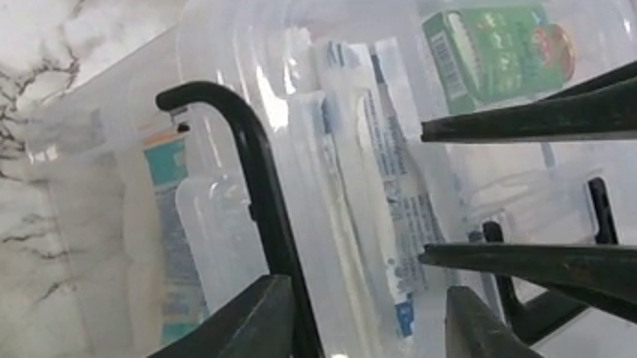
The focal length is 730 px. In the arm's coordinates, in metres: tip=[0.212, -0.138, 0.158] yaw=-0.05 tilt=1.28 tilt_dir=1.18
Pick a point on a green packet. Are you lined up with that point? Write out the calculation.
Green packet: at (495, 54)
Where the gripper would land, going straight down: (52, 340)
Error right in the image ≈ 0.084 m
Error up in the image ≈ 0.093 m
Image right, in the arm's axes = (cos(yaw), sin(yaw)) = (cos(-0.05), sin(-0.05)) = (0.999, -0.050)
Image up, in the arm's axes = (-sin(yaw), cos(yaw)) = (0.050, 0.999)
Move = error right · image right + error up · image up = 0.084 · (0.999, -0.050) + 0.093 · (0.050, 0.999) = (0.089, 0.089) m
Target = tip + move = (0.212, -0.138) + (0.089, 0.089) = (0.301, -0.049) m
Length of the move = √(0.089² + 0.089²) = 0.126 m
Lined up (within 0.02 m)? 0.126 ≥ 0.02, so no
